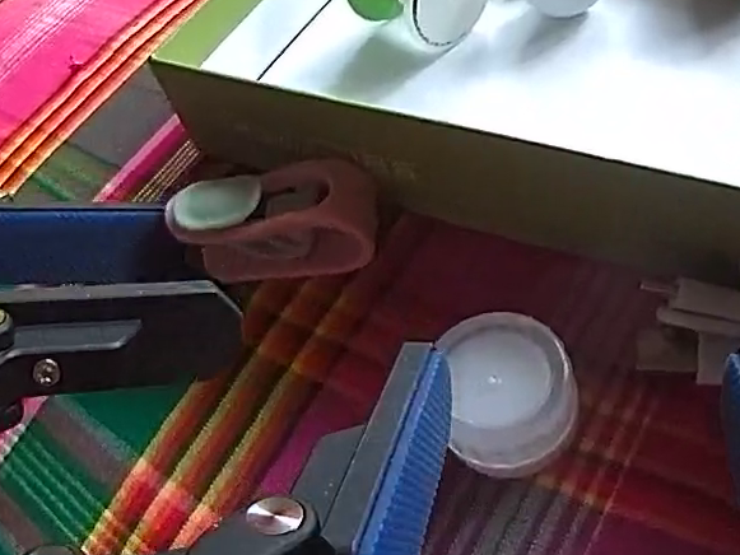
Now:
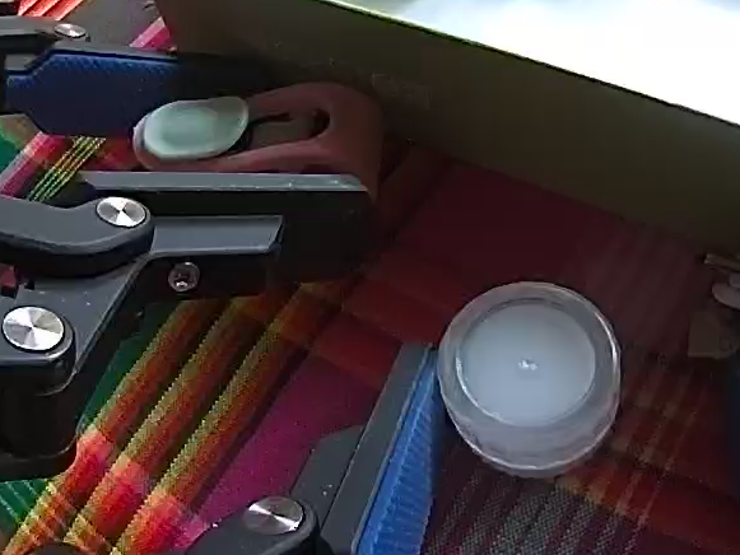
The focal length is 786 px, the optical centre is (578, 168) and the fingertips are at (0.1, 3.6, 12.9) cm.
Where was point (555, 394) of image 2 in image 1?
[517, 404]
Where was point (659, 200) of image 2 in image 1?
[608, 240]
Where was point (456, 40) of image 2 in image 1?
[430, 121]
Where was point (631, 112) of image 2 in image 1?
[584, 171]
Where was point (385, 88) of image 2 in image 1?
[374, 165]
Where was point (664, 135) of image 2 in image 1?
[614, 187]
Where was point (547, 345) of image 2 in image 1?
[509, 364]
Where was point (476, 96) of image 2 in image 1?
[451, 167]
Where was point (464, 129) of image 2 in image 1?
[442, 194]
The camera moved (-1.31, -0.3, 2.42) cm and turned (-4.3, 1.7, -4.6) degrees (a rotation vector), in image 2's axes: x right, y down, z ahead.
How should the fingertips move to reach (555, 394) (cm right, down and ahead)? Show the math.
Same point in image 1: (517, 404)
Lens distortion: small
Without the rotation = (517, 404) rotated by (4.3, -1.7, 4.6) degrees = (479, 335)
Parallax in x = 479 - 555 = -76 px
Pixels from centre = 479 - 578 = -99 px
Depth = (focal length * move right - pixels from centre * move ahead) / parallax = (786 * (-1.31) - (-99) * 2.42) / (-76) = (-1029.66 - (-239.58)) / (-76) = -790.08 / (-76) = 10.4 cm
Right of the camera = (x - centre x) * depth / focal length = (555 - 578) * 10.4 / 786 = -0.3 cm
Down from the camera = (y - centre y) * depth / focal length = (394 - 168) * 10.4 / 786 = 3.0 cm
Offset = (right, down, depth) - fingertips = (-0.3, 3.0, 10.4) - (0.1, 3.6, 12.9) = (-0.4, -0.6, -2.5) cm
Between the fingers? maybe
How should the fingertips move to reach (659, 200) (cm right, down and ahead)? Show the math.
Same point in image 1: (608, 240)
Lens distortion: small
Without the rotation = (608, 240) rotated by (4.3, -1.7, 4.6) degrees = (581, 182)
Parallax in x = 581 - 659 = -78 px
Pixels from centre = 581 - 578 = 3 px
Depth = (focal length * move right - pixels from centre * move ahead) / parallax = (786 * (-1.31) - 3 * 2.42) / (-78) = (-1029.66 - 7.26) / (-78) = -1036.92 / (-78) = 13.3 cm
Right of the camera = (x - centre x) * depth / focal length = (659 - 578) * 13.3 / 786 = 1.4 cm
Down from the camera = (y - centre y) * depth / focal length = (200 - 168) * 13.3 / 786 = 0.5 cm
Offset = (right, down, depth) - fingertips = (1.4, 0.5, 13.3) - (0.1, 3.6, 12.9) = (1.3, -3.1, 0.4) cm
Between the fingers? no
